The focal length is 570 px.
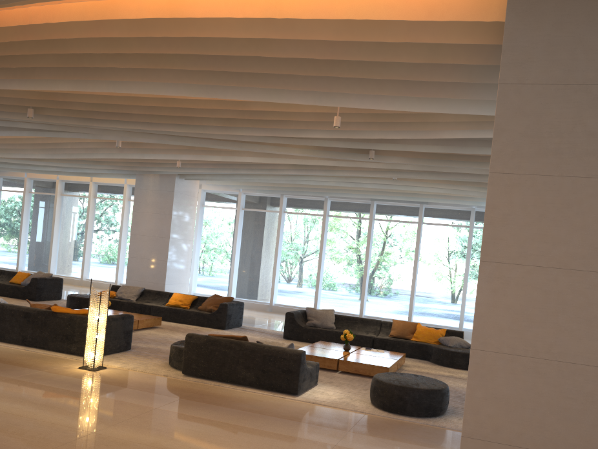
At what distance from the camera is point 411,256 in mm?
15920

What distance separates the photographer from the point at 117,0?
5871 mm

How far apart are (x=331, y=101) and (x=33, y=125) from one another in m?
6.18

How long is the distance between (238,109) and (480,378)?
5569 mm

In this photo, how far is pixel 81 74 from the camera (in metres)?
6.97

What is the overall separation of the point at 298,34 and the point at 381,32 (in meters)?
0.79

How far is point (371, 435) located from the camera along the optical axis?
5771 mm

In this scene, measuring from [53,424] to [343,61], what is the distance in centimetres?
455

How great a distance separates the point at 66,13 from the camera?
6.09 metres

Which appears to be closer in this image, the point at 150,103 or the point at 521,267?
the point at 521,267

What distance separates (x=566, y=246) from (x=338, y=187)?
39.0ft

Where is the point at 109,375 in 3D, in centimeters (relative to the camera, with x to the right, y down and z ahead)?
(-244, 194, 733)

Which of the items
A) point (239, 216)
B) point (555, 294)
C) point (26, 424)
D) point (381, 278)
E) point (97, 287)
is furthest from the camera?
point (97, 287)

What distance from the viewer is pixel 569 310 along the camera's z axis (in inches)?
149

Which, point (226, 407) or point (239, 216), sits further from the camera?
point (239, 216)

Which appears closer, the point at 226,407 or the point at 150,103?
the point at 226,407

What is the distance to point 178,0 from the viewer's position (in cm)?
565

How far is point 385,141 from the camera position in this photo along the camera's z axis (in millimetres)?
8689

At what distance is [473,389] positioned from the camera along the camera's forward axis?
3.93 meters

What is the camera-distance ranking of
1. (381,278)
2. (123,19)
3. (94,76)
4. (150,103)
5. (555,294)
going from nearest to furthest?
(555,294)
(123,19)
(94,76)
(150,103)
(381,278)

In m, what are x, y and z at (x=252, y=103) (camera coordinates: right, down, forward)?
(-0.65, -1.71, 8.25)

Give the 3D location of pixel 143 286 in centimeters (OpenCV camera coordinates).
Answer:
(-424, 169, 1564)

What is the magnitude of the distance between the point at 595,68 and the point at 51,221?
63.9 ft
